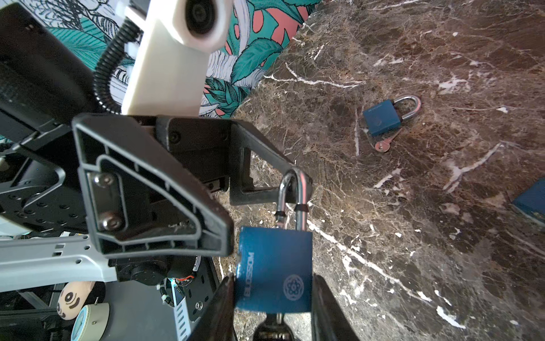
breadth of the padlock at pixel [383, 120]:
1.7 inches
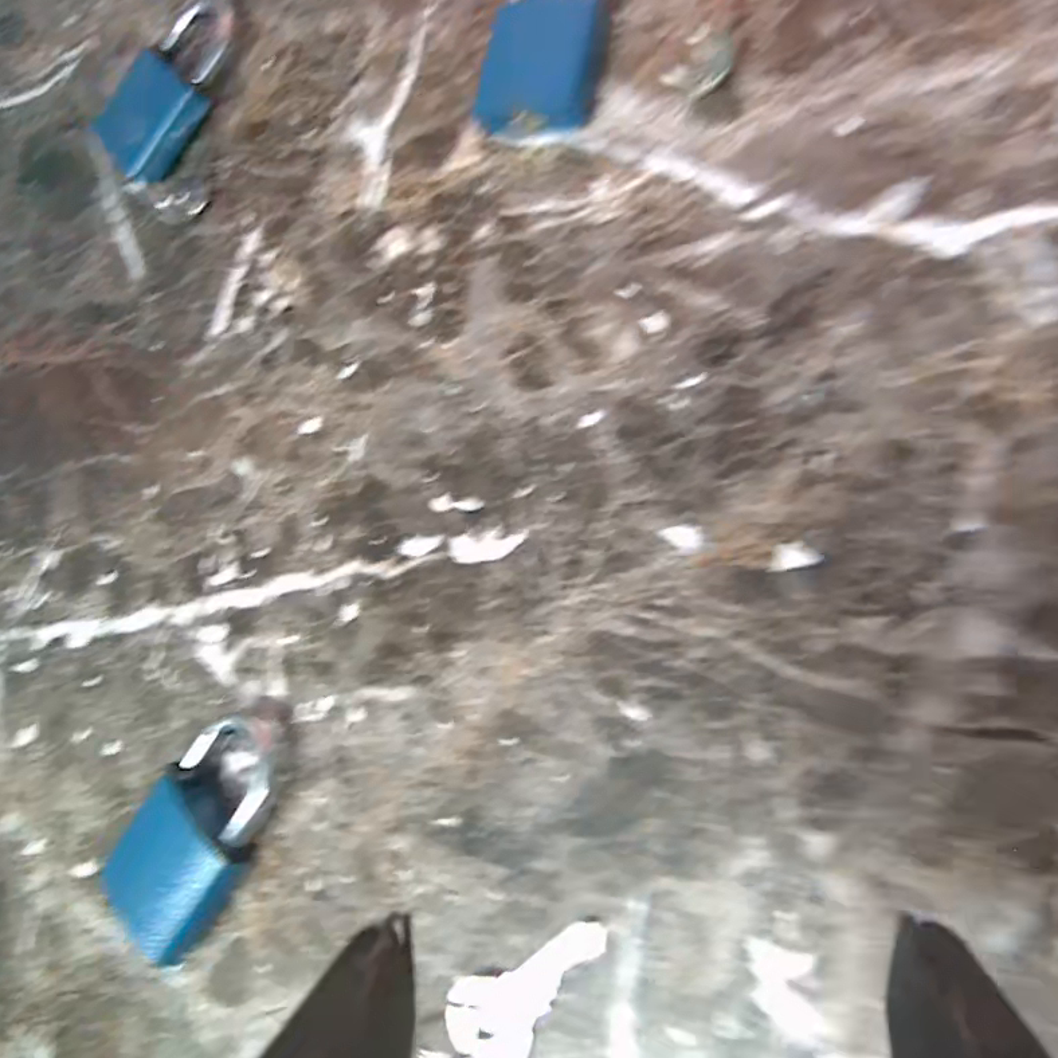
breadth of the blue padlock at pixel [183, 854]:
1.4 inches
